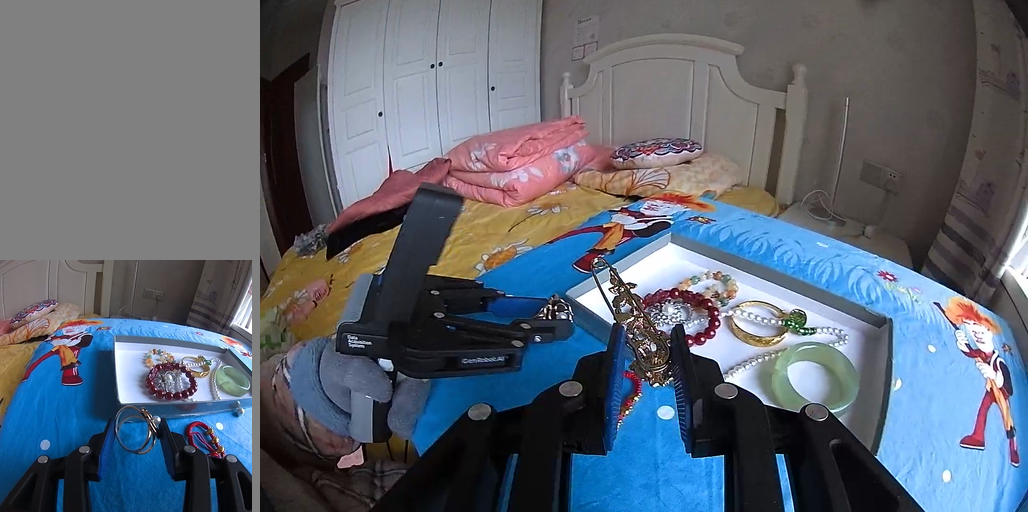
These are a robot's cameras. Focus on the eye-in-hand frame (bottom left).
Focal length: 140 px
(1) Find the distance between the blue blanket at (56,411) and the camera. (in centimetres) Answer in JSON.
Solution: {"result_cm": 16.1}
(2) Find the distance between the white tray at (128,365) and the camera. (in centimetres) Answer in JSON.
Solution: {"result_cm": 23.9}
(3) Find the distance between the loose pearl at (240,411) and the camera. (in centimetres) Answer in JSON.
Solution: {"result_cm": 16.6}
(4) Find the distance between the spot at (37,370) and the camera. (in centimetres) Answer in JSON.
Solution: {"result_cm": 21.7}
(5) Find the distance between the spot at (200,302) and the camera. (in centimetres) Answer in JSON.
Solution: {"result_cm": 76.3}
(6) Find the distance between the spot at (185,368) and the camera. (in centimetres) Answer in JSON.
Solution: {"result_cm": 21.7}
